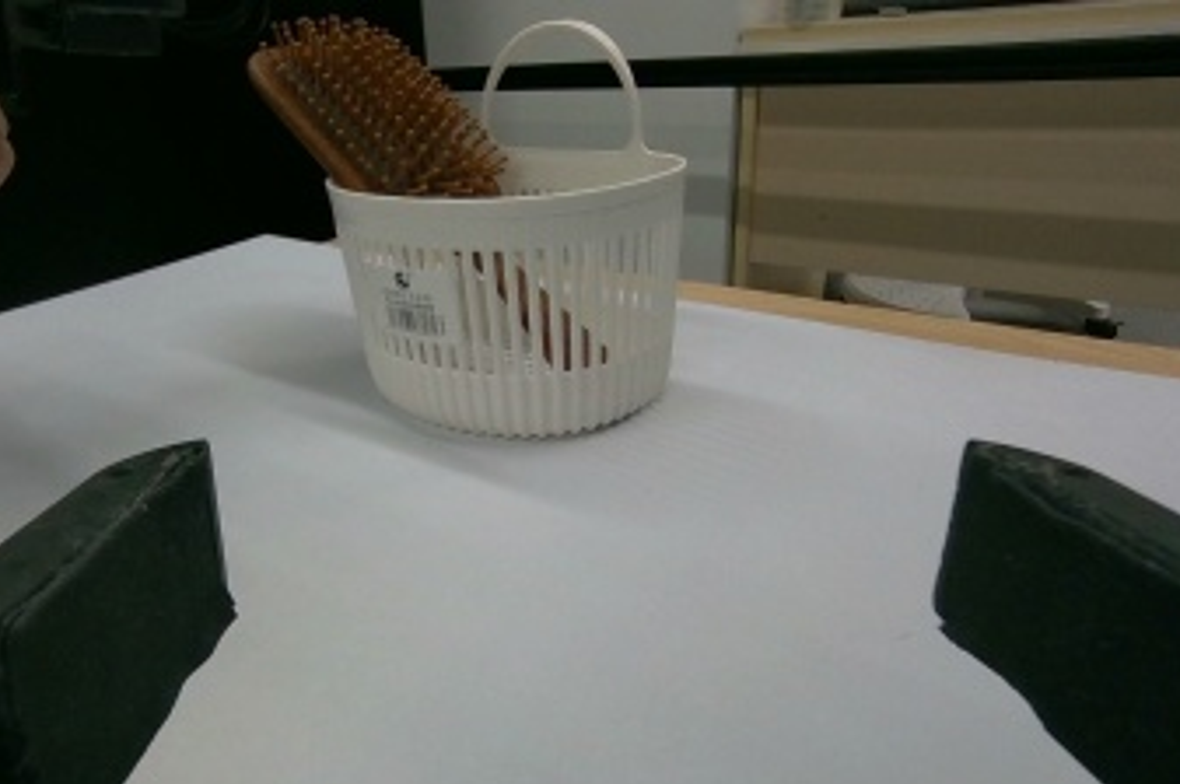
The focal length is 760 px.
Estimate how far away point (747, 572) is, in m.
0.239
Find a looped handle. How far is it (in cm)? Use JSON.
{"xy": [618, 61], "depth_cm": 32.7}
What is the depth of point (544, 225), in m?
0.274
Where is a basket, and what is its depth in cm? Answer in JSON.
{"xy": [512, 288], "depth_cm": 28.7}
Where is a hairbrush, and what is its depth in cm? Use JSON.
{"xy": [372, 113], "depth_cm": 34.3}
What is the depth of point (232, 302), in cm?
52.4
